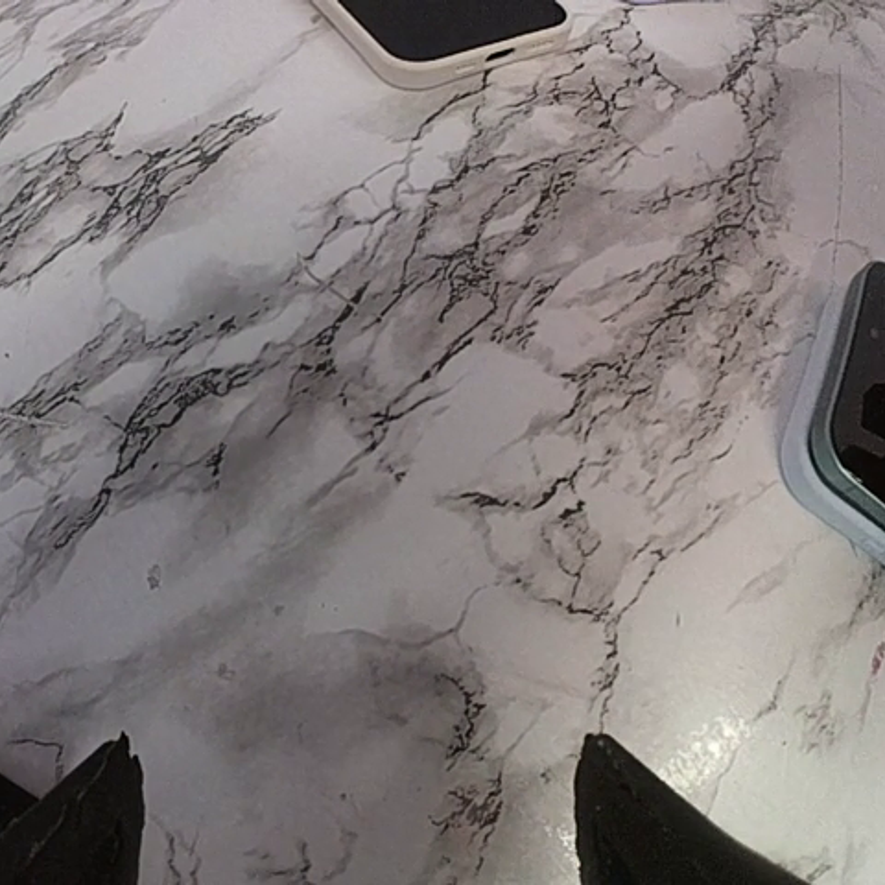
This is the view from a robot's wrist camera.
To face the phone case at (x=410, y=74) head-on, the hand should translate 2 cm to the right and 12 cm up.
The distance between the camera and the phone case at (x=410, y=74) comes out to 17 cm.
